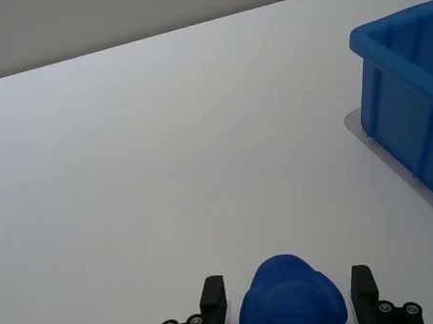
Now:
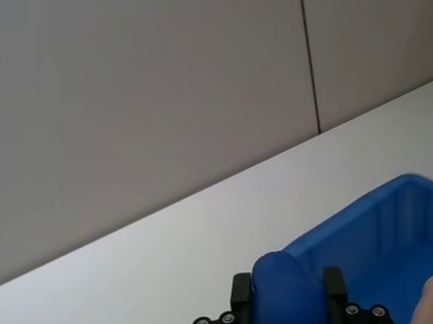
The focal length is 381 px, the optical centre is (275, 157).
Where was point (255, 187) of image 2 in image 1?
[333, 3]
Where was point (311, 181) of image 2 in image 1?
[397, 3]
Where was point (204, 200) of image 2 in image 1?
[275, 7]
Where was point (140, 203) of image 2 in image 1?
[206, 0]
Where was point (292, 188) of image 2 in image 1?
[375, 7]
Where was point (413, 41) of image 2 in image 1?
out of view
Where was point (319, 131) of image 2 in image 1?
out of view
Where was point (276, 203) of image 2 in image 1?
[357, 17]
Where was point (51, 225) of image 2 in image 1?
[113, 2]
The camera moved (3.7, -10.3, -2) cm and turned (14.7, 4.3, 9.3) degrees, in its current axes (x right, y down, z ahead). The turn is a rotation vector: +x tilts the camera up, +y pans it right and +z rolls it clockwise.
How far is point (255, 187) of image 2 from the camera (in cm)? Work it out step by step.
Match in image 1: (333, 3)
Lens distortion: small
With the camera's turn undone = (333, 3) rotated by (-14.7, -4.3, -9.3) degrees = (285, 104)
Parallax in y = 104 - 187 = -83 px
Pixels from centre = 104 - 157 = -53 px
Depth = (focal length · move down - pixels from centre · move ahead) / parallax = (381 · (-10.3) - (-53) · (-2)) / (-83) = (-3924.3 - 106) / (-83) = -4030.3 / (-83) = 48.6 cm
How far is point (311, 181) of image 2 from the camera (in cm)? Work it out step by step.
Match in image 1: (397, 3)
Lens distortion: small
With the camera's turn undone = (397, 3) rotated by (-14.7, -4.3, -9.3) degrees = (342, 96)
Parallax in y = 96 - 181 = -85 px
Pixels from centre = 96 - 157 = -61 px
Depth = (focal length · move down - pixels from centre · move ahead) / parallax = (381 · (-10.3) - (-61) · (-2)) / (-85) = (-3924.3 - 122) / (-85) = -4046.3 / (-85) = 47.6 cm
